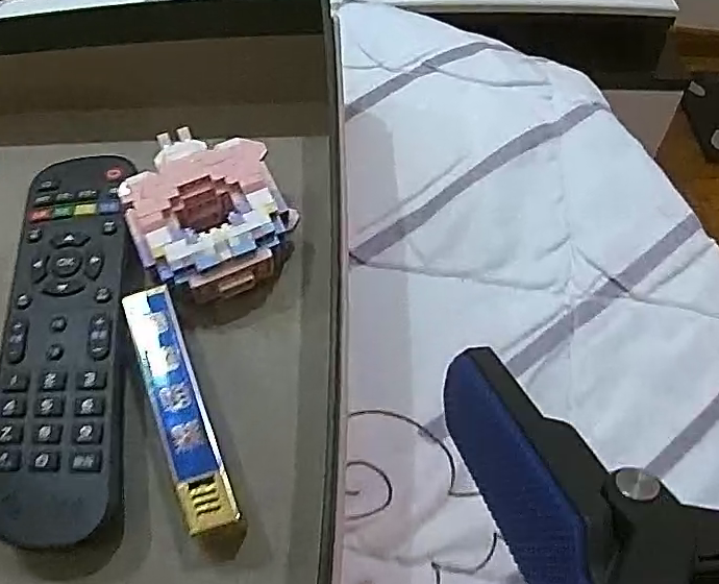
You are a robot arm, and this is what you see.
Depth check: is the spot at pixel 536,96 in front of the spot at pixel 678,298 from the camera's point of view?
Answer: nope
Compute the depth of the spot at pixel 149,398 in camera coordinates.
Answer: 19.6 cm
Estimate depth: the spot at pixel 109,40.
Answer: 22.5 cm
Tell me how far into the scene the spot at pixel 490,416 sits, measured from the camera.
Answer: 10.4 cm
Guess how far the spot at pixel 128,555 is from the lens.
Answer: 17.3 cm
